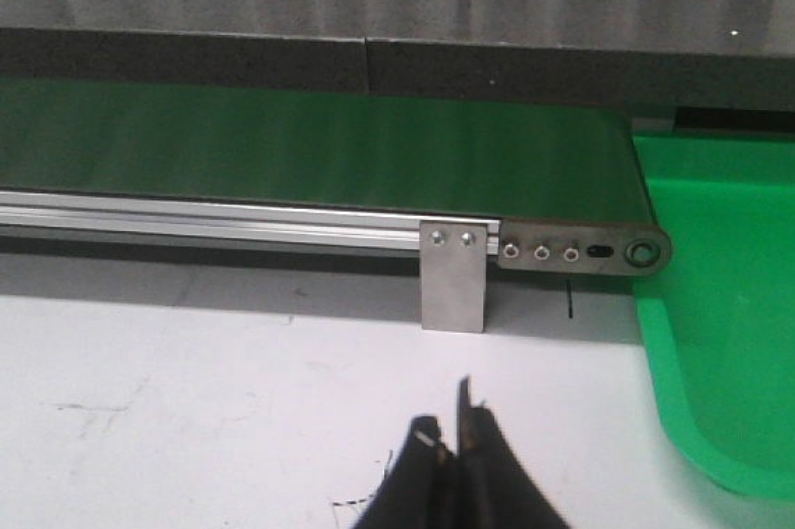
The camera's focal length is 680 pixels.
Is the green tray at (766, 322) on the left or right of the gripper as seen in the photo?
right
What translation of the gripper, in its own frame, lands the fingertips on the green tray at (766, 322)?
right by 174 mm, down by 85 mm, forward by 250 mm
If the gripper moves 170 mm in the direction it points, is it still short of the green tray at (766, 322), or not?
yes
